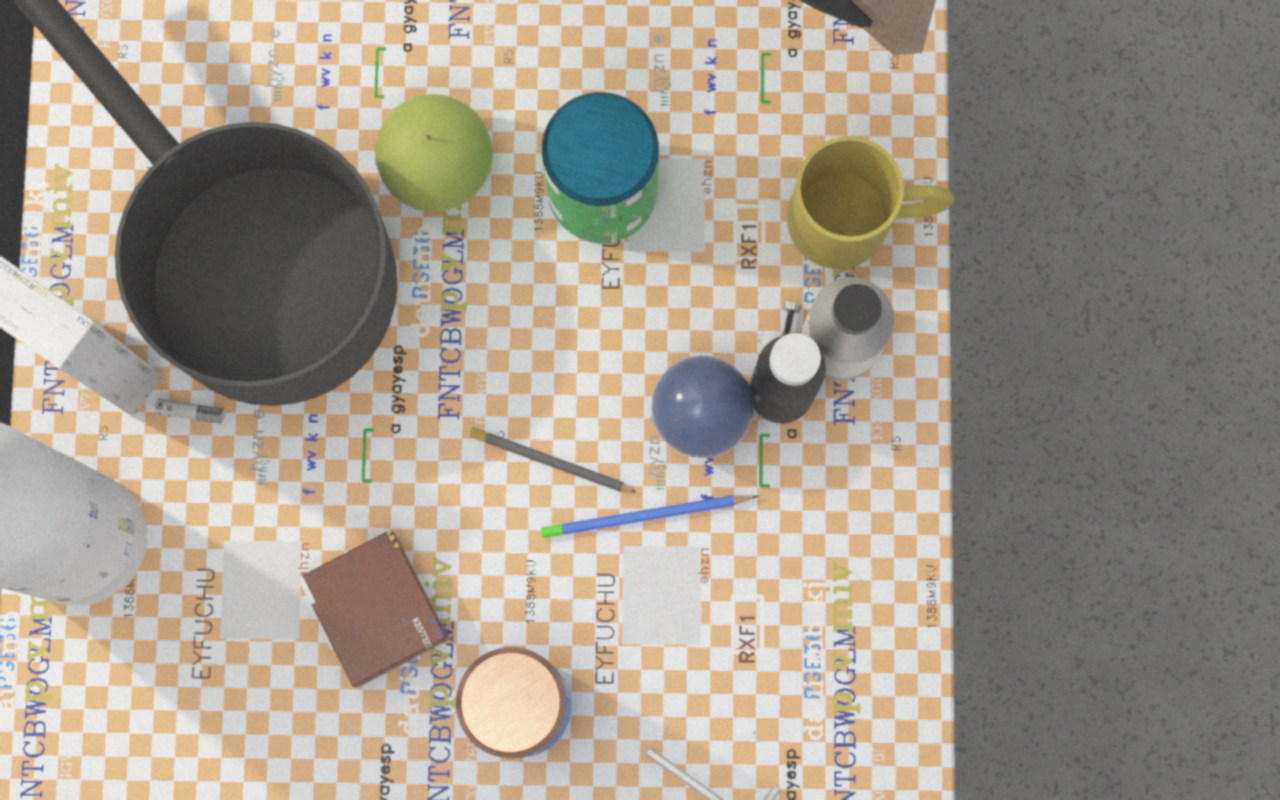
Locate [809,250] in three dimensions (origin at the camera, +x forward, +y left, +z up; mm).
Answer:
(1440, -112, 99)

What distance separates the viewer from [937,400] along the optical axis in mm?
1448

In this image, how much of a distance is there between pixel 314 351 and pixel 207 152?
0.148m

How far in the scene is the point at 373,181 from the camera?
1.470 m

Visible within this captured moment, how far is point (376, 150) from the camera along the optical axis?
4.669ft

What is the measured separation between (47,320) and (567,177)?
1.072ft

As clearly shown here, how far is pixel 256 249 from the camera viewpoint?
4.785 feet

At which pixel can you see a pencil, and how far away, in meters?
(549,460), 1.434 meters

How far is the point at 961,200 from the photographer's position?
2247mm

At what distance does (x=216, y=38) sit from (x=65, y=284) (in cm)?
19.6

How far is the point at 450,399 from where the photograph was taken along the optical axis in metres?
1.447

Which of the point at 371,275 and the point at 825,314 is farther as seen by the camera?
the point at 371,275

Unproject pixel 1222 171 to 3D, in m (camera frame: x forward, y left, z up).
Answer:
(2.253, -0.603, 0.236)

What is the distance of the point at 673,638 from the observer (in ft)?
4.668

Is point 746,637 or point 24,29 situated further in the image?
point 24,29

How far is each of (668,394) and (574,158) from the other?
16.1 centimetres

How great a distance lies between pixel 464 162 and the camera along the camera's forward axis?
140.8 centimetres

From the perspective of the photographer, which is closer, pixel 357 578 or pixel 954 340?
pixel 357 578
